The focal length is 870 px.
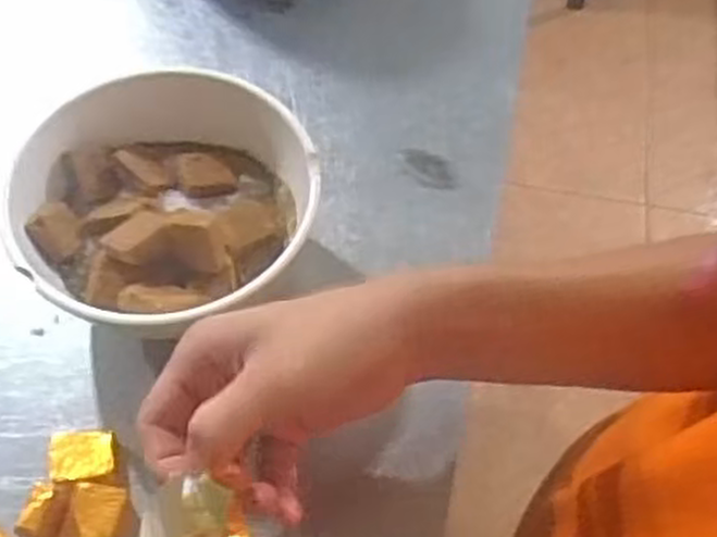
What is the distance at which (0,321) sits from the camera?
0.47 m

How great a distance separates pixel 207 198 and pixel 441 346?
6.51 inches

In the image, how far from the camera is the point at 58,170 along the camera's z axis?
47.2 centimetres

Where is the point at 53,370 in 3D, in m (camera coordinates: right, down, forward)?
(-0.158, 0.054, 0.461)

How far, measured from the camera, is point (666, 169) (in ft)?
6.03

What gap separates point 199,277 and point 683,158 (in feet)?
5.39

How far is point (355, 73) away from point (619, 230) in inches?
51.32

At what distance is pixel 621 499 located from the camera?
408 mm

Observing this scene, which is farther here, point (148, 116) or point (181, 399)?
point (148, 116)

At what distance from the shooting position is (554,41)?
195.4 cm

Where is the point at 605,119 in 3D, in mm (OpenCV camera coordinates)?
(546, -329, 1913)

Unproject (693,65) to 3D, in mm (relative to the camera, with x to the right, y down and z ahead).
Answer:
(785, -474, 2024)

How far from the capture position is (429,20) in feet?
1.96

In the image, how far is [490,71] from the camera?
56.6 cm

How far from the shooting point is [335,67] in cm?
57.0

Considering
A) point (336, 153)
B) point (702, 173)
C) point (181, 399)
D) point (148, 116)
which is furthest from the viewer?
point (702, 173)

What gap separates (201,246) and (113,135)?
90 millimetres

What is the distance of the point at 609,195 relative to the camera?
5.847 feet

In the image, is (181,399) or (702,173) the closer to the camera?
(181,399)

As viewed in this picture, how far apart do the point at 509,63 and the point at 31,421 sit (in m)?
0.36

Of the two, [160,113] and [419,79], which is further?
[419,79]

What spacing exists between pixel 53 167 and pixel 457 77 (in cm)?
25.3

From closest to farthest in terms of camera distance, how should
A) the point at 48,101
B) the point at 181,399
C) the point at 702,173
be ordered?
the point at 181,399
the point at 48,101
the point at 702,173
